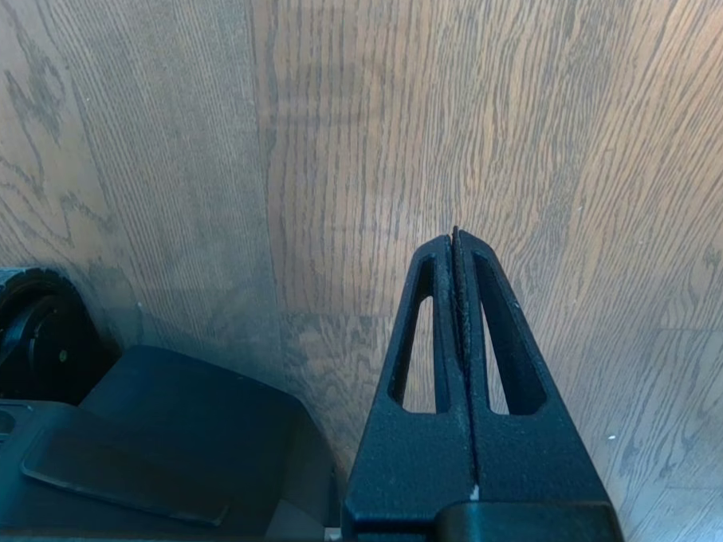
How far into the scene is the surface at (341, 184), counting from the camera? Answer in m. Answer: 0.418 metres
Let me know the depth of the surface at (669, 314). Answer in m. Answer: 0.480 metres
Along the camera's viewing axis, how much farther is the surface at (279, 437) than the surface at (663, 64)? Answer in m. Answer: 0.118 metres
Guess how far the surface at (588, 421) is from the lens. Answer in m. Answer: 0.583 metres
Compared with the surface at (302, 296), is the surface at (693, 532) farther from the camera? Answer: yes
